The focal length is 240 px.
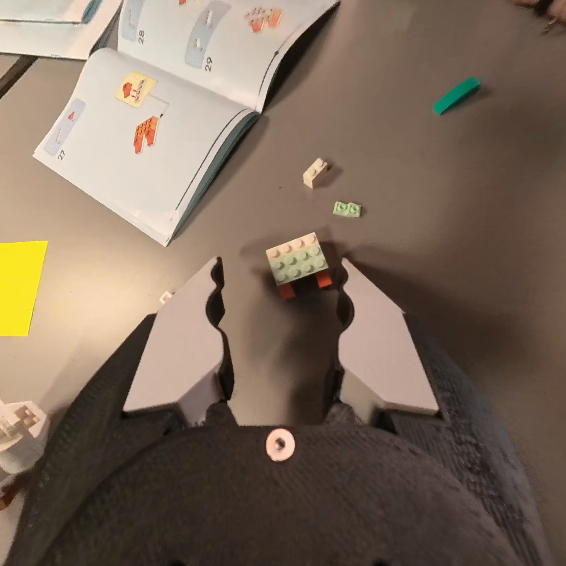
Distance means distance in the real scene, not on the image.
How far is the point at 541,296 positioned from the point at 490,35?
18.8cm

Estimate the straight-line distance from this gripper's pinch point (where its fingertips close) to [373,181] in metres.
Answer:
0.084

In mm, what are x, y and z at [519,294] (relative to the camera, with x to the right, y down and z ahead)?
(135, 6, 136)

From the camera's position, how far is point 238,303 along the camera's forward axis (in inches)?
6.35

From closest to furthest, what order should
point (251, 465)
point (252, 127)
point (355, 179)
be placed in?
point (251, 465)
point (355, 179)
point (252, 127)

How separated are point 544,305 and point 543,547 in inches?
4.59

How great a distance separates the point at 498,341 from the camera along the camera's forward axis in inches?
5.23

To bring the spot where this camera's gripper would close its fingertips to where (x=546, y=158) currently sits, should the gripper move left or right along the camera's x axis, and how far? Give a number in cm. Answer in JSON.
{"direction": "right", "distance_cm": 16.4}

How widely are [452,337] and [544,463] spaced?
70 mm

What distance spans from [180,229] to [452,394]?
0.601 ft

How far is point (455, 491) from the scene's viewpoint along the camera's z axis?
4.4 cm

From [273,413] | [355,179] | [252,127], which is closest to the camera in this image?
[273,413]

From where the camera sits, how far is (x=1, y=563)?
151 millimetres

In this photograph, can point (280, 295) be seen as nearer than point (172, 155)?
Yes

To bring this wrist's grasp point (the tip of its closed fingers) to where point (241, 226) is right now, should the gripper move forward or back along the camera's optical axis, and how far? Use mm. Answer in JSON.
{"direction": "forward", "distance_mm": 20}

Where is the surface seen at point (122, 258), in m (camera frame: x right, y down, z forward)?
(-0.123, -0.019, 0.183)

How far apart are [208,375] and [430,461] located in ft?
0.183

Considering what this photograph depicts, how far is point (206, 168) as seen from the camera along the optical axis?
17.2 cm

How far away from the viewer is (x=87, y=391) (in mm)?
64

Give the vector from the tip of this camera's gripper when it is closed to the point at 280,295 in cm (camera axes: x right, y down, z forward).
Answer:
(-0.2, 2.3, 0.6)

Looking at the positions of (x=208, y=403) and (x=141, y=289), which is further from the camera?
(x=141, y=289)

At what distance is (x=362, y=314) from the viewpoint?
91mm

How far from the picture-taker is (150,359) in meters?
0.073

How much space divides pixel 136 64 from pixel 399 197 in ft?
0.830

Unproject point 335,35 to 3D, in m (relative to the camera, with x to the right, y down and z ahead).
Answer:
(0.042, -0.200, 0.192)

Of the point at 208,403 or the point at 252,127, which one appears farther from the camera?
the point at 252,127

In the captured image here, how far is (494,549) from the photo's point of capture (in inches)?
1.49
